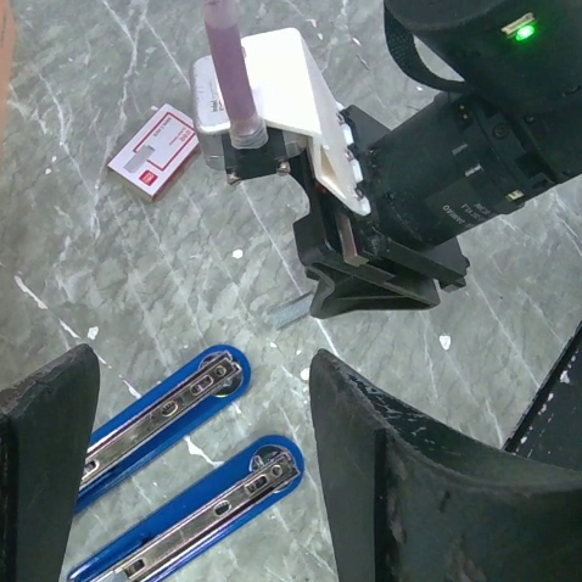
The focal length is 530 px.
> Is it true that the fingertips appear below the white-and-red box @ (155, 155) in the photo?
Yes.
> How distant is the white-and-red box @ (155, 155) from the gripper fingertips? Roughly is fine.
Around 0.26 m, I'd say.
